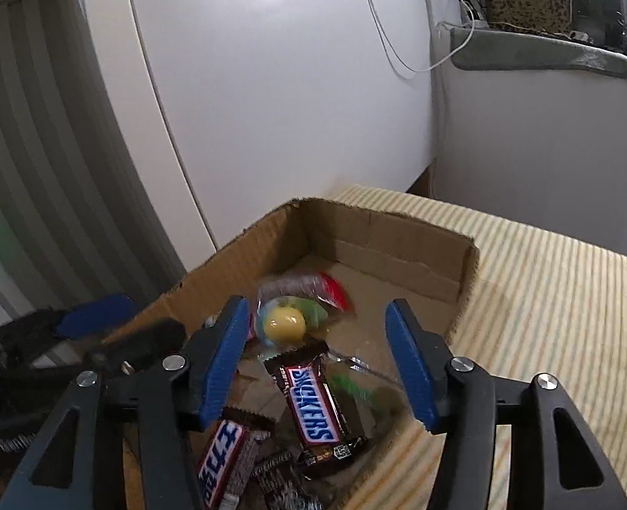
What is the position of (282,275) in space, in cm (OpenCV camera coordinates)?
(-2.8, 1.9, 27.6)

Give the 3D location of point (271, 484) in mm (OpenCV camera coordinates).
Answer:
(-22, 122, 128)

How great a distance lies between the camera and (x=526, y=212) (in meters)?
0.61

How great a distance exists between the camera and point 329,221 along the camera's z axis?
0.26 meters

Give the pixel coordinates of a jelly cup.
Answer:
(286,322)

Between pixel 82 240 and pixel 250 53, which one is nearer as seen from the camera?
pixel 250 53

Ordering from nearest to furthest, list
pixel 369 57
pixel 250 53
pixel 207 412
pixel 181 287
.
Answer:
pixel 207 412, pixel 181 287, pixel 250 53, pixel 369 57

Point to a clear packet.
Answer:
(308, 287)

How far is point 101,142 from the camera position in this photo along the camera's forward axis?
245 mm

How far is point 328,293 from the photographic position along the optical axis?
0.727ft

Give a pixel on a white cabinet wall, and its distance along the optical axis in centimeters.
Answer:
(263, 85), 26.2 centimeters

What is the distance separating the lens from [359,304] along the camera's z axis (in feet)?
0.77

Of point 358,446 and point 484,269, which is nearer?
point 358,446

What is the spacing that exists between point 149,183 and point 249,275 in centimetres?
10.8

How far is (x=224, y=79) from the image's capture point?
0.744ft

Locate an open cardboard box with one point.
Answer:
(413, 254)

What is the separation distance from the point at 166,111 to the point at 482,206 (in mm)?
734

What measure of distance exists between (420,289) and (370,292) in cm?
4.0

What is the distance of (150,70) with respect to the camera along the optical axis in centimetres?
17.3

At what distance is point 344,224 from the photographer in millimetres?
253

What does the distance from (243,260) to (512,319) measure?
0.21 metres
